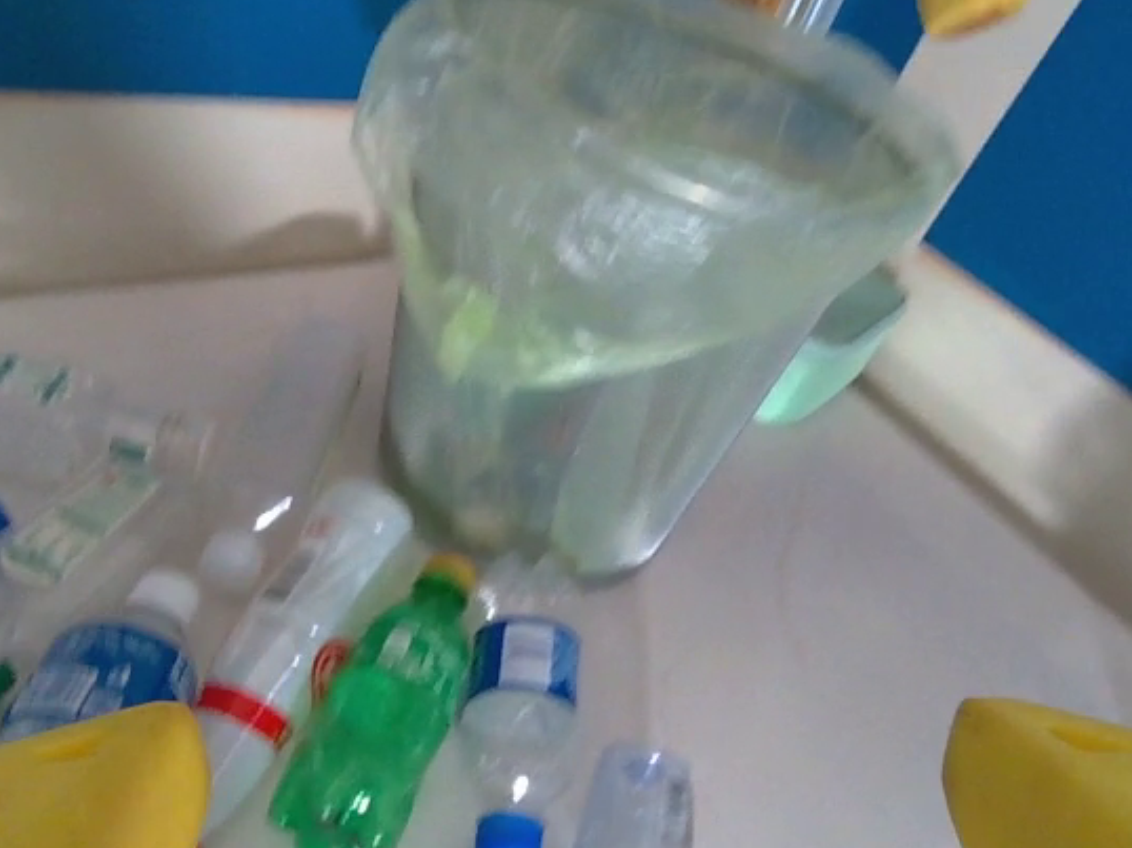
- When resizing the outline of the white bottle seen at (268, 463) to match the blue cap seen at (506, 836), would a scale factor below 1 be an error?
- no
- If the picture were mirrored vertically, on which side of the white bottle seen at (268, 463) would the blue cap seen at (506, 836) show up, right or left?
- right
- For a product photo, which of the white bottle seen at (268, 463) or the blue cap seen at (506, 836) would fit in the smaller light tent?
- the blue cap
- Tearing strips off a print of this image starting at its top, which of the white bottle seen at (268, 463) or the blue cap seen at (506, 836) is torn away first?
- the white bottle
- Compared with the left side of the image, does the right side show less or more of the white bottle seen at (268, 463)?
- less
